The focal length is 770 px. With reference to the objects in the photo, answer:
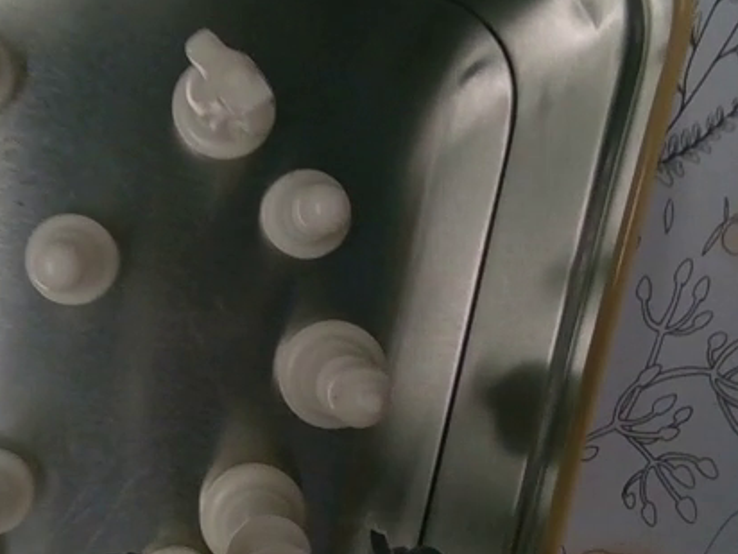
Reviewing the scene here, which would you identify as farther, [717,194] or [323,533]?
[717,194]

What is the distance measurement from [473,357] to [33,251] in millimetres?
83

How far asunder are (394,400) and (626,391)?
50 mm

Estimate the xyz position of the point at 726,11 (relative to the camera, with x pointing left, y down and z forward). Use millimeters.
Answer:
(-70, -52, 167)

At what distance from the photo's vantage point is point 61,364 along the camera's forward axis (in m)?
0.130

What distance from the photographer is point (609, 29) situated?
0.110 m

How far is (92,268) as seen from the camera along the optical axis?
5.03 inches

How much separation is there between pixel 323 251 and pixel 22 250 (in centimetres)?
5.3

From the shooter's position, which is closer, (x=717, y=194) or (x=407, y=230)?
(x=407, y=230)

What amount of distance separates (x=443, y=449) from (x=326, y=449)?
0.023m

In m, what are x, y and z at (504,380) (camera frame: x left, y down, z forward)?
(-0.024, 0.019, 0.145)

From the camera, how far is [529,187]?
146mm

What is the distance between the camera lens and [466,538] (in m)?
0.148

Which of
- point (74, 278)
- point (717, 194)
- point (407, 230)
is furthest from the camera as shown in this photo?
point (717, 194)

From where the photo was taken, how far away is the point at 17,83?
12.7 cm

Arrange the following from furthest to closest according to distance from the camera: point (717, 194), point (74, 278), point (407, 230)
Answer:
1. point (717, 194)
2. point (407, 230)
3. point (74, 278)

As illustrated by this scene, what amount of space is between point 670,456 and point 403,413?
0.197 feet

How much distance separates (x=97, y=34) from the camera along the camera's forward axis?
0.130m

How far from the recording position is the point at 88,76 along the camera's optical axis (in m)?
0.130

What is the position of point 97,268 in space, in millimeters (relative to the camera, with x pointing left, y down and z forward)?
(47, -2, 128)

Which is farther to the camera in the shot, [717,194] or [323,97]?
[717,194]

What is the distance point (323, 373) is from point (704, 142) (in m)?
0.096

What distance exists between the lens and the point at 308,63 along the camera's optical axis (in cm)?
14.0
